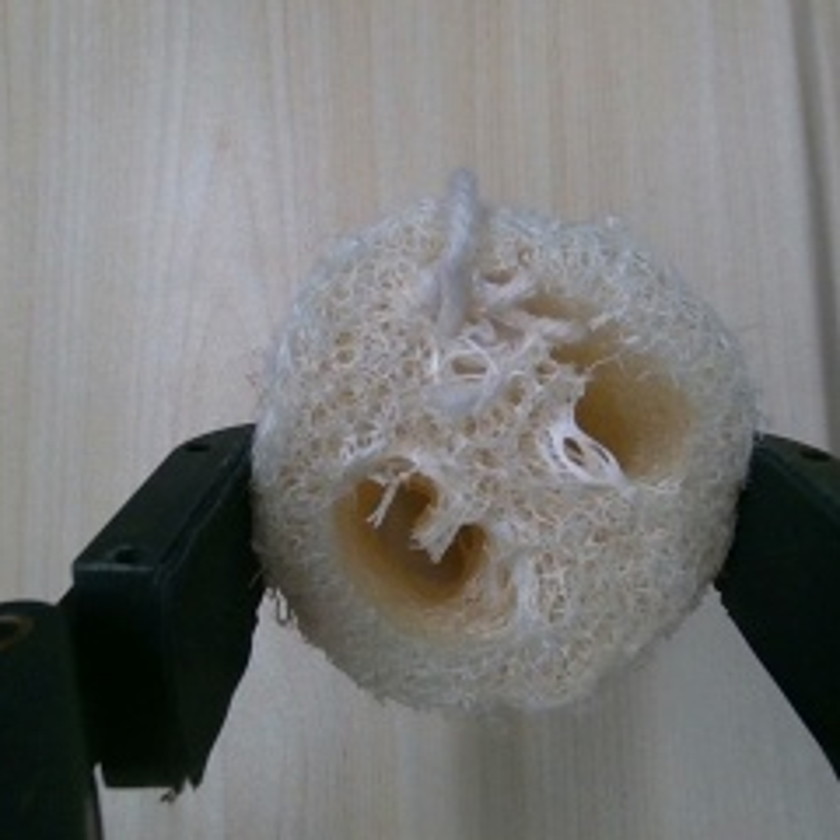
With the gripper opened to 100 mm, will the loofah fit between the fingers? yes
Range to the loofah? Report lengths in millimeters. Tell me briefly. From where the picture was taken, the loofah is about 82 mm away.
